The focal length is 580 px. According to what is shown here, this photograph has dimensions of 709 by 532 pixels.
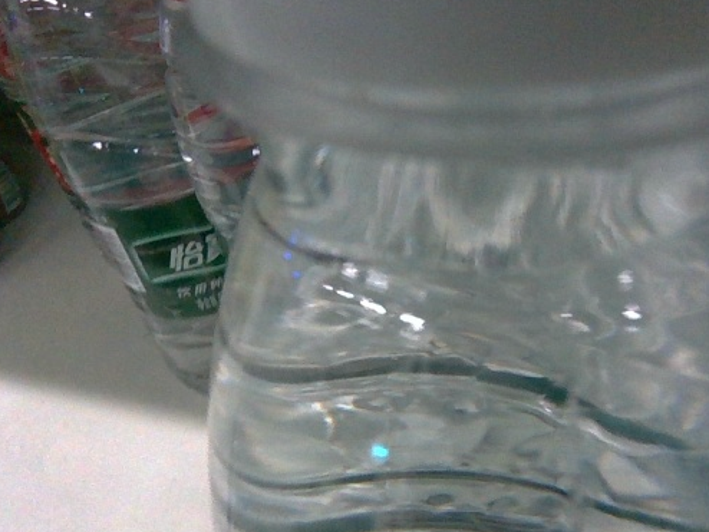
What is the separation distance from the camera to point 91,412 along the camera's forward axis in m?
0.284

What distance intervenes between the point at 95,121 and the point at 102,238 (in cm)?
4.7

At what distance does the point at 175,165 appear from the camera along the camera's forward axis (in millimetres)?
194

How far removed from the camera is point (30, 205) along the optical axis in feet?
1.413

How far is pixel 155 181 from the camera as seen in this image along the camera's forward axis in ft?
0.646

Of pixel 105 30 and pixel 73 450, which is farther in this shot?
pixel 73 450

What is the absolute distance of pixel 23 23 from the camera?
178 millimetres

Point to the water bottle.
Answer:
[498,419]

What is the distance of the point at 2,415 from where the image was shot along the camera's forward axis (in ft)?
0.953

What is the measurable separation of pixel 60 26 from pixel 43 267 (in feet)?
0.786

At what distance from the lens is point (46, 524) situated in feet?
0.795

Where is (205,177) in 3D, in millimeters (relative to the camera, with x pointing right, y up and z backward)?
(-42, 25, -170)

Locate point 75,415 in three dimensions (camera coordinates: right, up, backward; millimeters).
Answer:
(-136, -73, -284)

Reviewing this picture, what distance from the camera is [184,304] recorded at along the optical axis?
22.8cm

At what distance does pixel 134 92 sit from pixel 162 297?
7.9 centimetres

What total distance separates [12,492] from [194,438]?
3.17 inches

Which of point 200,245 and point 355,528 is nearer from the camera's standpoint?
point 355,528
